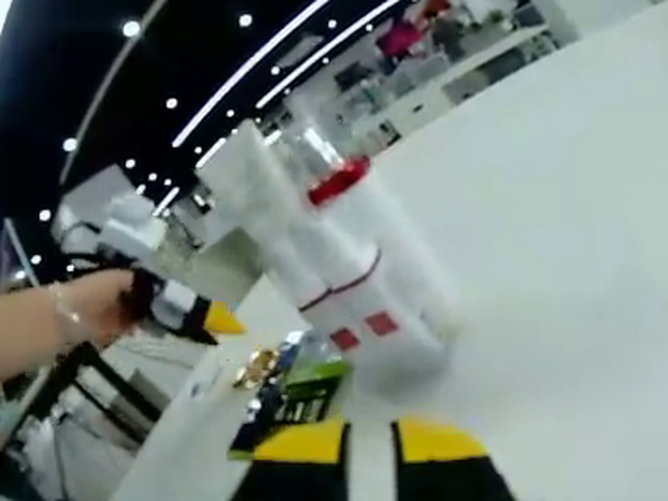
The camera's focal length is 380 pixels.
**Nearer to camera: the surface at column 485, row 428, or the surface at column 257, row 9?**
The surface at column 485, row 428.

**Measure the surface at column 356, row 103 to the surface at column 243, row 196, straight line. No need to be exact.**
545 centimeters.

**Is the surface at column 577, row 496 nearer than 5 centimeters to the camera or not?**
No.

